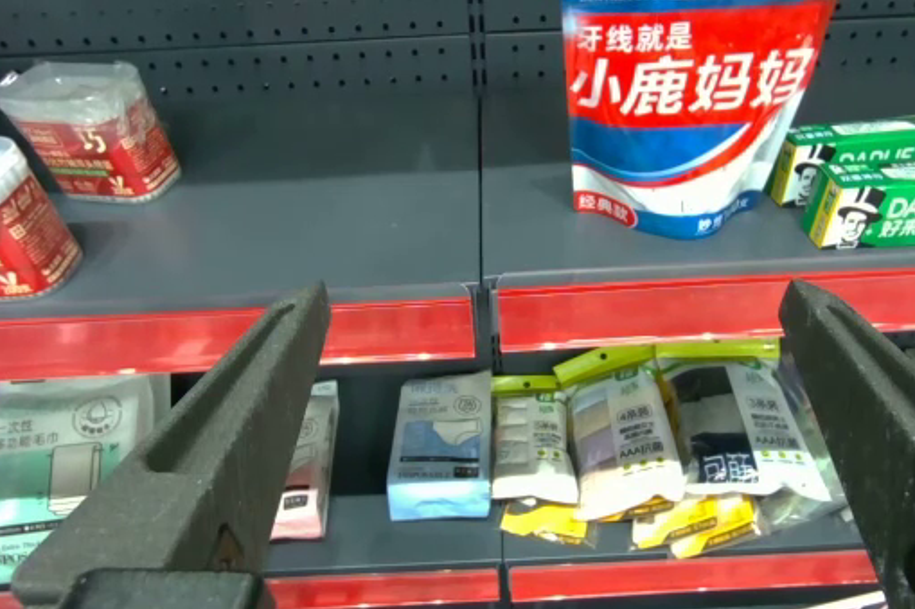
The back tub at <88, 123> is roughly 9.1 centimeters across.
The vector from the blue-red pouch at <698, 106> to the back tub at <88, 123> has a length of 39.7 centimeters.
